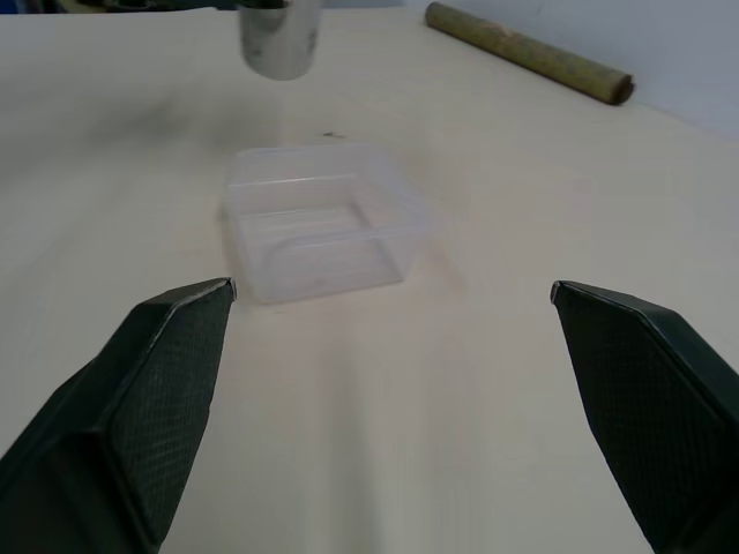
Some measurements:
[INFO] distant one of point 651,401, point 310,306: Point 310,306
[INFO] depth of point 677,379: 6.3 cm
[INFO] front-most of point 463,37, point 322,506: Point 322,506
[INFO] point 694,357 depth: 6.4 cm
